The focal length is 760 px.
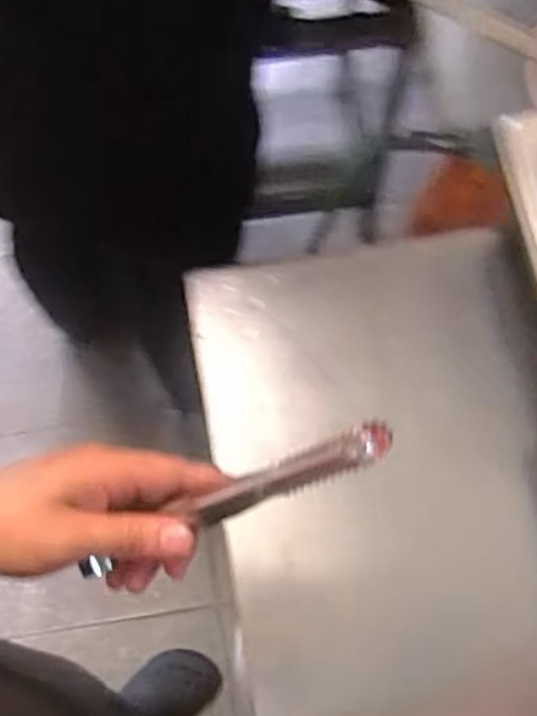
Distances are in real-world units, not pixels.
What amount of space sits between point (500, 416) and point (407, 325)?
0.341 ft

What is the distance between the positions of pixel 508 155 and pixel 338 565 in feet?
1.01

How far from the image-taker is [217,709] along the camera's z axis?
131.5 centimetres

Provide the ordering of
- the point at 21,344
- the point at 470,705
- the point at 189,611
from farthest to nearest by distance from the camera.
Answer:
the point at 21,344 → the point at 189,611 → the point at 470,705

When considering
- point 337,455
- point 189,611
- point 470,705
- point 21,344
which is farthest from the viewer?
point 21,344

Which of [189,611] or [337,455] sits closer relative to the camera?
[337,455]

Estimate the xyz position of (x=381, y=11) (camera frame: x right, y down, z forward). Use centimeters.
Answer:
(17.4, -51.9, 128.5)

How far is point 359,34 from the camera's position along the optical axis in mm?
1341

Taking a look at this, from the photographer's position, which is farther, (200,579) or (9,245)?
(9,245)

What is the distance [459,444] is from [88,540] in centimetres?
32.5

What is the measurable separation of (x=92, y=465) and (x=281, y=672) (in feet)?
0.81

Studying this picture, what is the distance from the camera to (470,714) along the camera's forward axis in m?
0.52

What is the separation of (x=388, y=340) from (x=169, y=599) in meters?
0.98

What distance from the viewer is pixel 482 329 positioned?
60.7 centimetres

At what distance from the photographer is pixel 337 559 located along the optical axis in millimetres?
552

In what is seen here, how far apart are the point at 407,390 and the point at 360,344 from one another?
53 mm

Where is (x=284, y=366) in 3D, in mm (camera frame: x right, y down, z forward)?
(13, 11, 620)

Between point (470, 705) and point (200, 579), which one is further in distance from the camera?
point (200, 579)

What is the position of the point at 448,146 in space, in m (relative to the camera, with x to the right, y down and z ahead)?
(0.192, -0.217, 0.866)

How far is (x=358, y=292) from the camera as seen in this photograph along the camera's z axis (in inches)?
25.00

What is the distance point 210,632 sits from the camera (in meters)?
1.38

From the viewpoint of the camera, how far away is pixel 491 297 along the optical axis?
0.61 metres

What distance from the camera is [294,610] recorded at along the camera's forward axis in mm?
530
